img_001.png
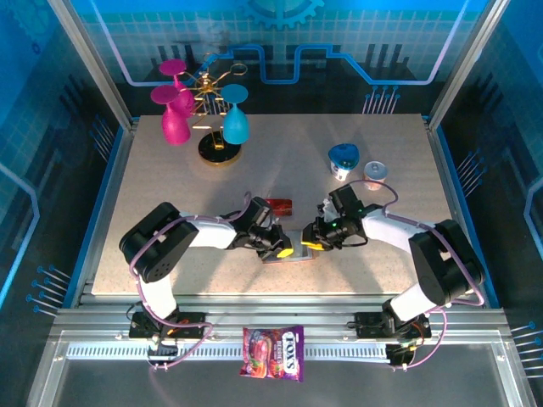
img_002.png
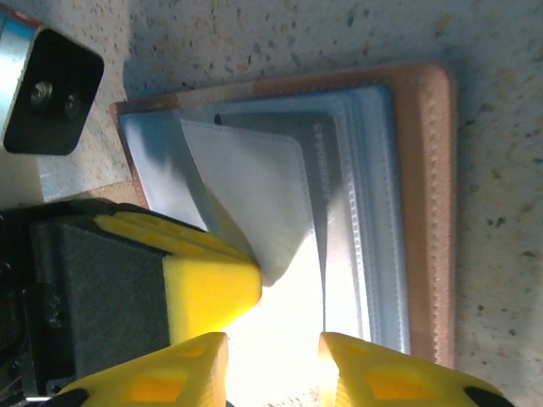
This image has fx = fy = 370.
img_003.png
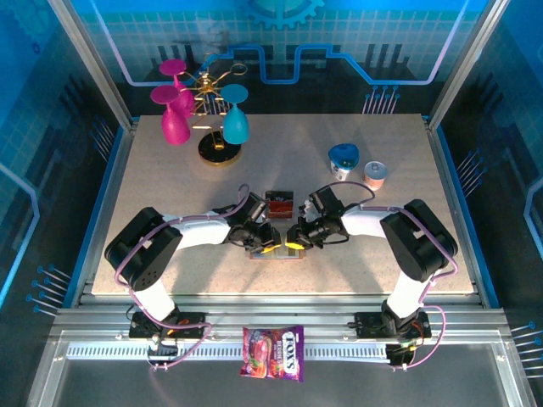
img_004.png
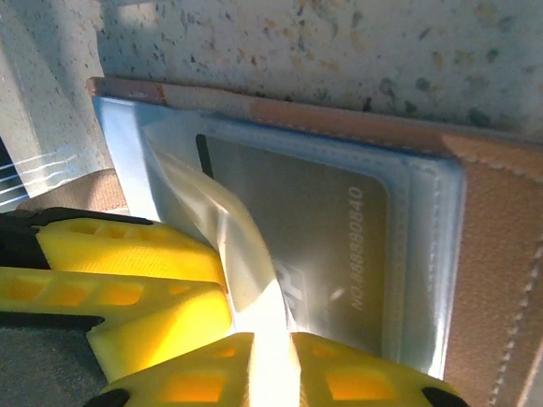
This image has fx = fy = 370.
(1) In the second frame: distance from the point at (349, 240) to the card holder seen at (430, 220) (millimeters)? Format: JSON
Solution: {"value_mm": 22}
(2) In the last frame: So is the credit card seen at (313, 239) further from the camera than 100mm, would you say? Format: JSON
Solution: {"value": false}
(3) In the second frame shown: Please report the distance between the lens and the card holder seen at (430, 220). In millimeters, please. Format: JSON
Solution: {"value_mm": 86}
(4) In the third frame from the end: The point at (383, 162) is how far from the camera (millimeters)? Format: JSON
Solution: {"value_mm": 85}
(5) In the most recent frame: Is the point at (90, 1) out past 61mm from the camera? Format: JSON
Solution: {"value": true}
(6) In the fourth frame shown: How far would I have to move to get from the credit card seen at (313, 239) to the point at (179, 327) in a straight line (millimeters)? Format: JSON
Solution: {"value_mm": 43}
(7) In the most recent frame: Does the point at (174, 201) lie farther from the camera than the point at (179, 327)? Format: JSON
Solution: {"value": true}
